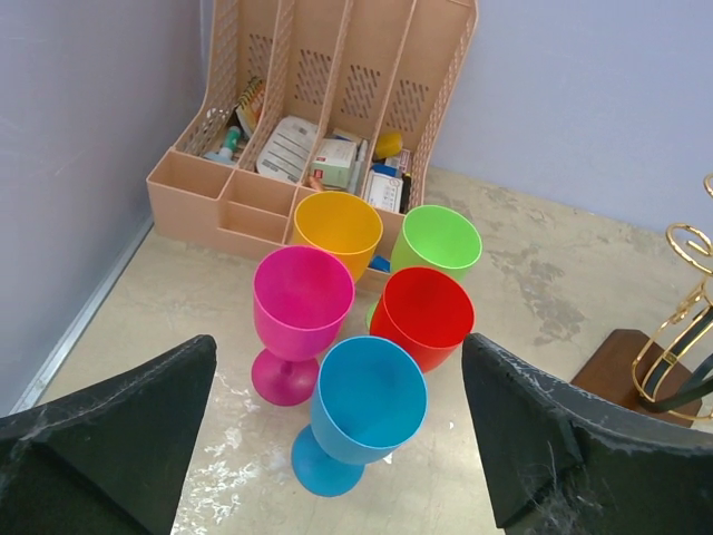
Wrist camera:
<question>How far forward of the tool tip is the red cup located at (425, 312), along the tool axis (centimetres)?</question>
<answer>17.1 centimetres</answer>
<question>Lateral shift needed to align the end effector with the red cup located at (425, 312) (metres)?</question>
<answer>Right by 0.070 metres</answer>
